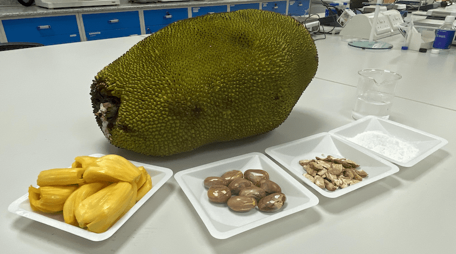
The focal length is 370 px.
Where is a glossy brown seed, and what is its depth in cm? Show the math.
Position in the image: (241, 203)
Endpoints: (226, 203), (256, 203)
Size in pixels = 256 − 226 = 30 px
Real size ≈ 3.4 cm
Depth = focal length × real size / size in pixels = 370 × 3.4 / 30 = 41.9 cm
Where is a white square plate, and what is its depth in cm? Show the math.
Position in the image: (81, 232)
Endpoints: (9, 210), (172, 175)
Size in pixels = √((172 − 9)² + (210 − 175)²) = 167 px
Real size ≈ 17.7 cm
Depth = focal length × real size / size in pixels = 370 × 17.7 / 167 = 39.2 cm
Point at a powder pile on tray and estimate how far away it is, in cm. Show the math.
Position in the image: (386, 145)
Endpoints: (347, 138), (417, 154)
Size in pixels = √((417 − 347)² + (154 − 138)²) = 72 px
Real size ≈ 10.6 cm
Depth = focal length × real size / size in pixels = 370 × 10.6 / 72 = 54.5 cm
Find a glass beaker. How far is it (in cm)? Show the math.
Position in the image: (375, 93)
Endpoints: (357, 119), (386, 70)
Size in pixels = √((386 − 357)² + (119 − 70)²) = 57 px
Real size ≈ 10.2 cm
Depth = focal length × real size / size in pixels = 370 × 10.2 / 57 = 66.2 cm
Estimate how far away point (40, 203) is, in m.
0.39
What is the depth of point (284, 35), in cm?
52.6
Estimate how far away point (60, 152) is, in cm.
53.2
